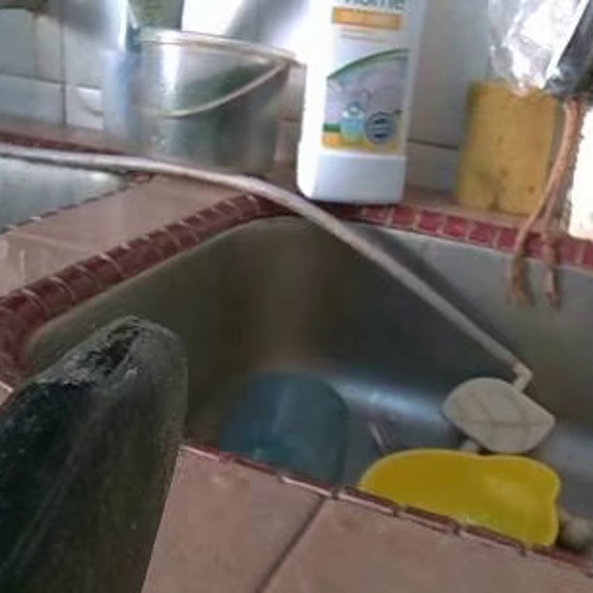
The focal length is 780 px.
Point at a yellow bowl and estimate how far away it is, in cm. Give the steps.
Location: (500, 493)
Edge pixels: (388, 457), (554, 509)
Size in pixels = √((554 - 388)² + (509 - 457)²) = 174 px
Physical size ≈ 10.0 cm
Depth = focal length · physical size / size in pixels = 780 · 10.0 / 174 = 44.8 cm
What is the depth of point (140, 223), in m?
0.483
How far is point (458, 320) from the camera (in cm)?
56.1
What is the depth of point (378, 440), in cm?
56.5
